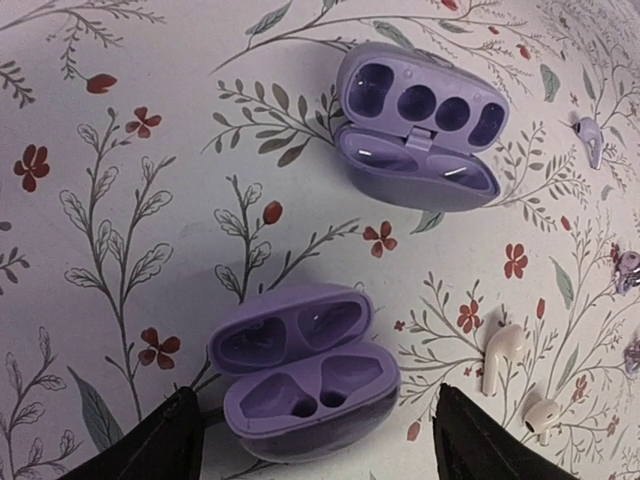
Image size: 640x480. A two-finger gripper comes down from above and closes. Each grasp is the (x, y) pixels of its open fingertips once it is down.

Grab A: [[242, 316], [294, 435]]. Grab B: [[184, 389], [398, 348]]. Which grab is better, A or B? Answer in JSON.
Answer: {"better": "B", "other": "too_narrow"}

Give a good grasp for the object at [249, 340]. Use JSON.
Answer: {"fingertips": [[190, 402], [400, 329]]}

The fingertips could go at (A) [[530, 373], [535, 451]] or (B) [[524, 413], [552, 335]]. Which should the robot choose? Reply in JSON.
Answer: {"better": "A", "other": "finger_hits_object"}

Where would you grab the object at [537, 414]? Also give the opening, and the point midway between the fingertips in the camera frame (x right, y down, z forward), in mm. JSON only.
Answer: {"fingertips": [[517, 450], [549, 376]], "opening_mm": 39, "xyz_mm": [104, 85, 125]}

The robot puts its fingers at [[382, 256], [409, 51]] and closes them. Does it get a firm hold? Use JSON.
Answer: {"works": true}

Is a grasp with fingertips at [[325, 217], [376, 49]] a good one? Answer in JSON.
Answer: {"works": true}

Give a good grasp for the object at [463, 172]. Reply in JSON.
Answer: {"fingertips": [[348, 236], [363, 40]]}

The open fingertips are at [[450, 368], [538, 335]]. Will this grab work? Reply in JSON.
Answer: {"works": true}

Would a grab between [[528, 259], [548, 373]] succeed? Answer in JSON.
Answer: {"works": false, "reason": "misses"}

